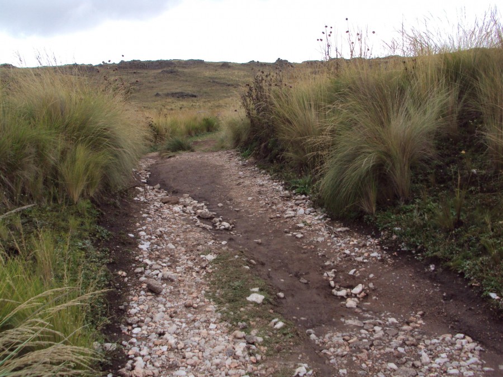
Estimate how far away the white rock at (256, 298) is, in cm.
317.2
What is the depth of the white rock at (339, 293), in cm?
334.6
